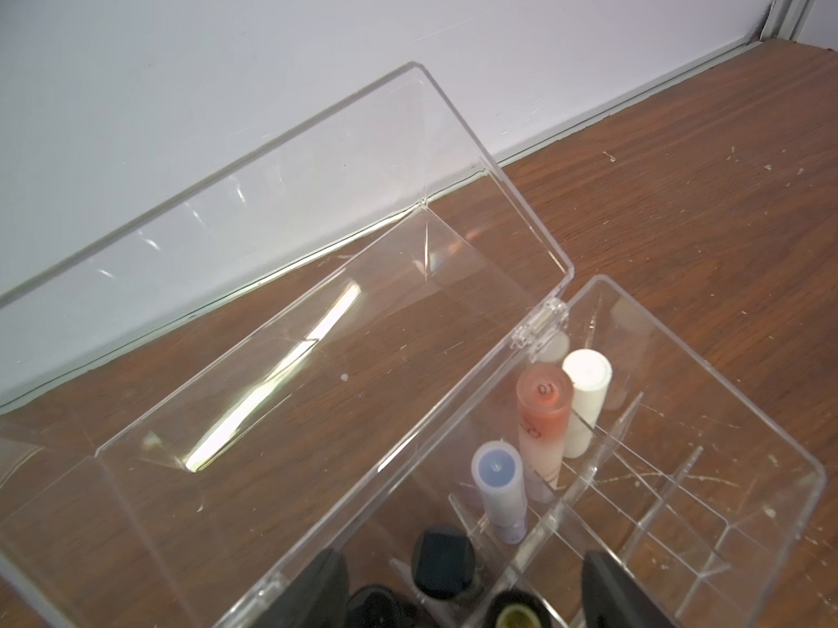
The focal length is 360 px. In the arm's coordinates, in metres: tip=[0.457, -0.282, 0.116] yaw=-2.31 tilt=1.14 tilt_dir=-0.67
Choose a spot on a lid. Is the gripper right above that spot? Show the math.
Lid: at (291, 414)
Where the gripper would land: (466, 569)
Error right in the picture ≈ -0.129 m
Error up in the picture ≈ 0.103 m
Picture right, in the arm's axes = (cos(yaw), sin(yaw)) = (cos(-2.31), sin(-2.31)) = (-0.674, -0.739)
Picture up, in the arm's axes = (-sin(yaw), cos(yaw)) = (0.739, -0.674)
Move = error right × picture right + error up × picture up = -0.129 × (-0.674, -0.739) + 0.103 × (0.739, -0.674) = (0.163, 0.026) m
New position = tip + move = (0.457, -0.282) + (0.163, 0.026) = (0.620, -0.256) m
Distance to move = √(0.163² + 0.026²) = 0.165 m
Lined up (within 0.02 m)? 0.165 ≥ 0.02, so no
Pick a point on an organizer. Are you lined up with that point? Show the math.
Organizer: at (151, 515)
Where the gripper would land: (466, 569)
Error right in the picture ≈ -0.205 m
Error up in the picture ≈ 0.045 m
Picture right, in the arm's axes = (cos(yaw), sin(yaw)) = (cos(-2.31), sin(-2.31)) = (-0.674, -0.739)
Picture up, in the arm's axes = (-sin(yaw), cos(yaw)) = (0.739, -0.674)
Move = error right × picture right + error up × picture up = -0.205 × (-0.674, -0.739) + 0.045 × (0.739, -0.674) = (0.171, 0.121) m
New position = tip + move = (0.457, -0.282) + (0.171, 0.121) = (0.628, -0.161) m
Distance to move = √(0.171² + 0.121²) = 0.209 m
Lined up (within 0.02 m)? 0.209 ≥ 0.02, so no
